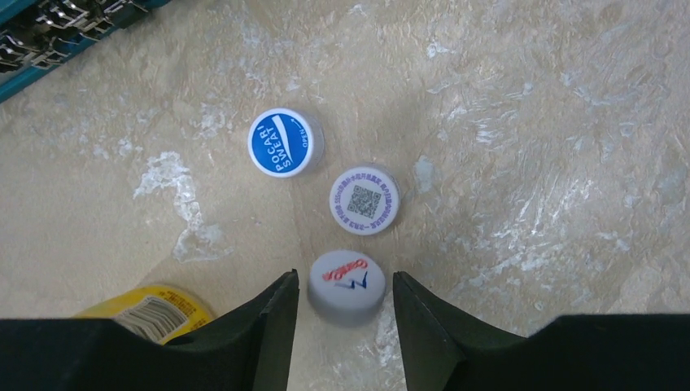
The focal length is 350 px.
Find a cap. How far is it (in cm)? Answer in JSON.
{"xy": [286, 134], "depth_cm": 14.4}
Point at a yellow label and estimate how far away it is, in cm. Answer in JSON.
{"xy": [156, 309], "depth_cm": 15.5}
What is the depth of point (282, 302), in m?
0.11
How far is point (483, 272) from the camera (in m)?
0.16
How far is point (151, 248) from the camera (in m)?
0.18
